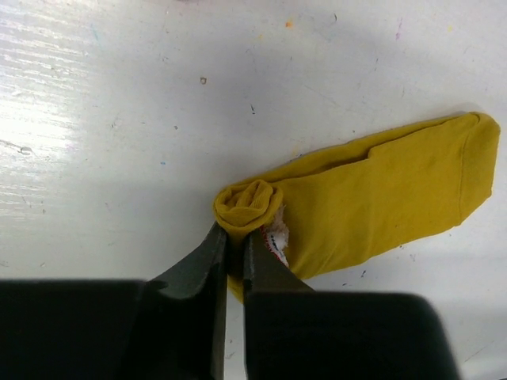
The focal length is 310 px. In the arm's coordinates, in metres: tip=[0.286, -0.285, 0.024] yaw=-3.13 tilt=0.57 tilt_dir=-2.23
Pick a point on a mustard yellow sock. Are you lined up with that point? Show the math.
Mustard yellow sock: pixel (360, 198)
Where the gripper would land: (230, 214)
Offset right in the image ~ 0.075 m
Offset up in the image ~ 0.001 m
Image right, in the arm's axes = (cos(yaw), sin(yaw)) = (cos(-3.13), sin(-3.13)) = (-1.000, -0.012)
Image up, in the arm's axes = (-sin(yaw), cos(yaw)) = (0.012, -1.000)
Move = offset right * image right + offset up * image up = 0.075 * (-1.000, -0.012) + 0.001 * (0.012, -1.000) = (-0.075, -0.002) m
Goal = tip + move = (0.286, -0.285) + (-0.075, -0.002) = (0.211, -0.287) m
Length of the move = sqrt((-0.075)**2 + (-0.002)**2) = 0.075 m
Lined up (within 0.02 m)? 0.075 >= 0.02, so no
